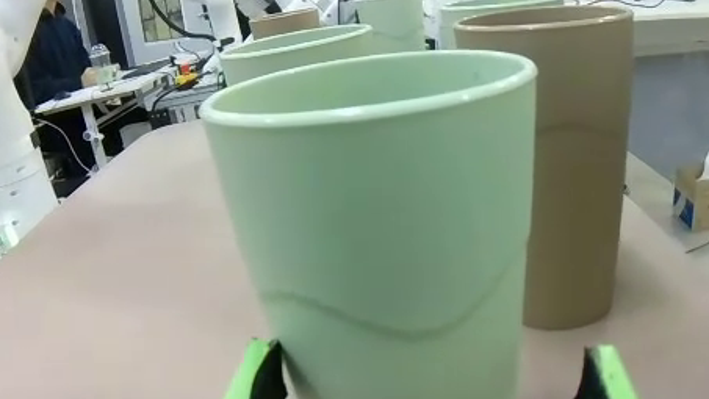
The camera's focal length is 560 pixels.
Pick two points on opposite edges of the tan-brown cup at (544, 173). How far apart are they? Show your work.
Physical size ≈ 17.2 cm
Opposite edges: (544, 8), (544, 327)
Size in pixels = 327 − 8 = 319 px
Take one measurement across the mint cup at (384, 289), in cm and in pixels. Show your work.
Physical size ≈ 5.9 cm
Opposite edges: (255, 286), (521, 293)
Size in pixels = √((521 − 255)² + (293 − 286)²) = 266 px
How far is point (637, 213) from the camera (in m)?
0.39
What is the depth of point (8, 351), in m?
0.33
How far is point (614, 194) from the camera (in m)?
0.26
